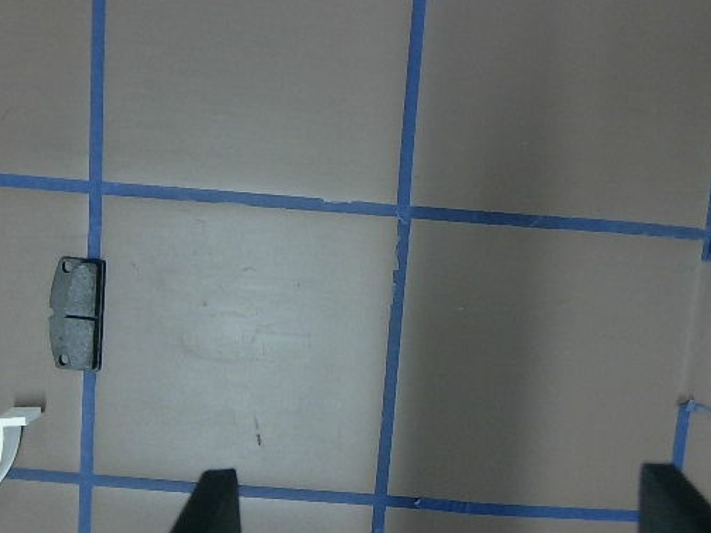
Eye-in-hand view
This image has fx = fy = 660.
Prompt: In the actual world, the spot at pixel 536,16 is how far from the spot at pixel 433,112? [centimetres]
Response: 10.6 centimetres.

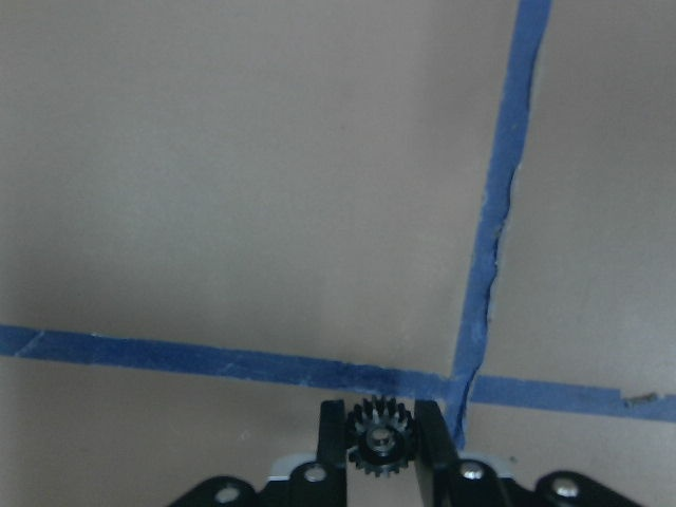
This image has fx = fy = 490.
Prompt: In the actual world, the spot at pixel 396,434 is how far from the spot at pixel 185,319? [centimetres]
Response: 7.5 centimetres.

